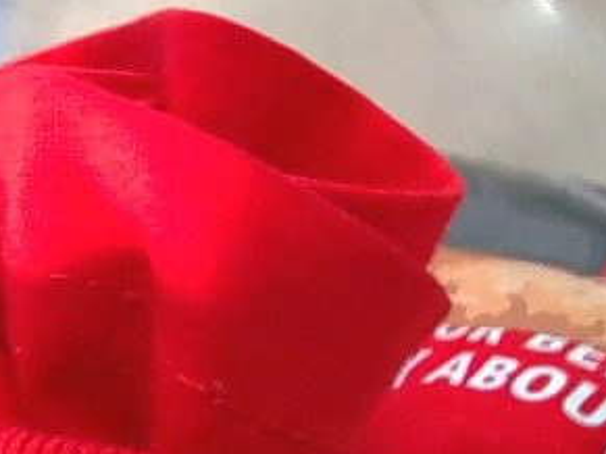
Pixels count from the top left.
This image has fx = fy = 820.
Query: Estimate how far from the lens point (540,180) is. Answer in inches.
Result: 10.8 inches.
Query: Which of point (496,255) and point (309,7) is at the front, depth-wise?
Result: Point (496,255).
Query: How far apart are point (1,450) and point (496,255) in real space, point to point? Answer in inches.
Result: 8.8 inches.
